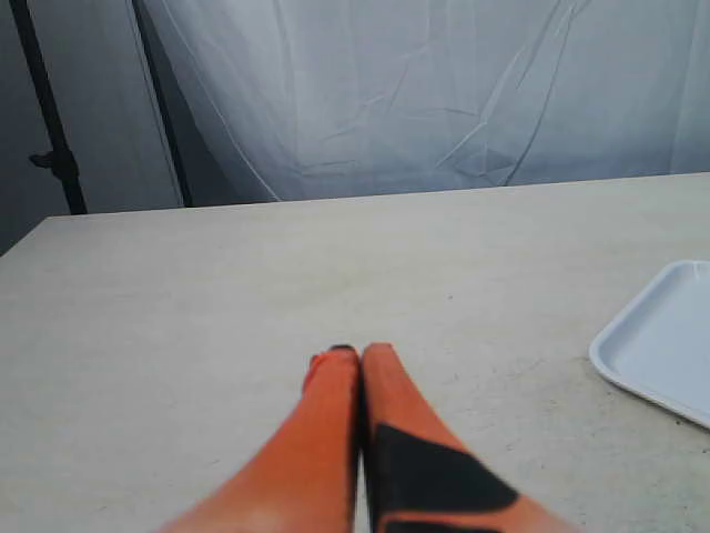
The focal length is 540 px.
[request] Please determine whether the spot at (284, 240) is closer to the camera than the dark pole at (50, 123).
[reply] yes
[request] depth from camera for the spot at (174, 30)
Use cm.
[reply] 74.7
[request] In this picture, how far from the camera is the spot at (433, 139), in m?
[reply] 0.788
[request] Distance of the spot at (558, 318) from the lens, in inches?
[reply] 18.6
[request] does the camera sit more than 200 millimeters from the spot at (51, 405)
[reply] yes
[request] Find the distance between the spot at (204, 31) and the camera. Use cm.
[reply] 73.9
